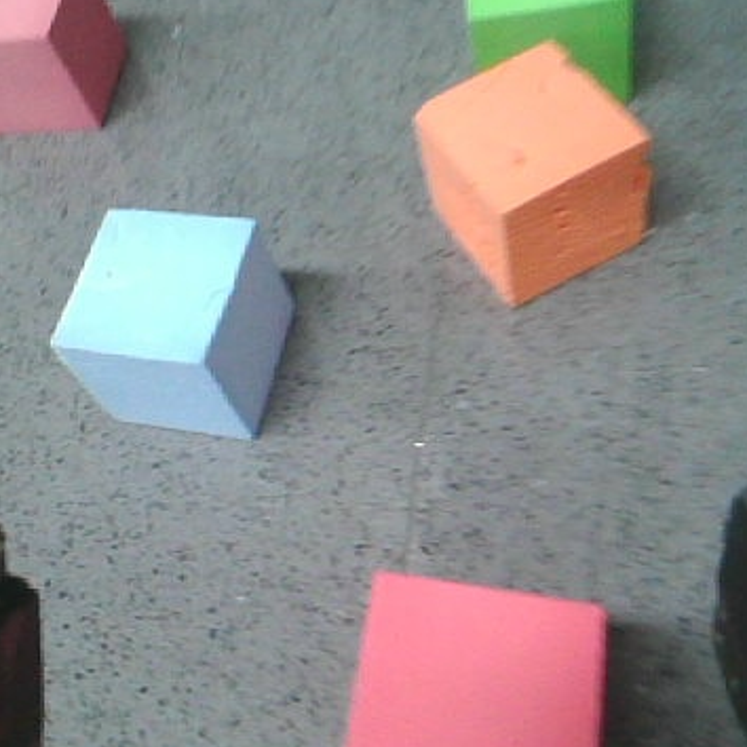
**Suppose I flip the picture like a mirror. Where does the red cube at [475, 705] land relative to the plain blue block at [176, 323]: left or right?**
left

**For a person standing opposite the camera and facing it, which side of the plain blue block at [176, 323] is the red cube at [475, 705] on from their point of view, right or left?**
left

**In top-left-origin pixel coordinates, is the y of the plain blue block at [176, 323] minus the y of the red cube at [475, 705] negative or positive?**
negative

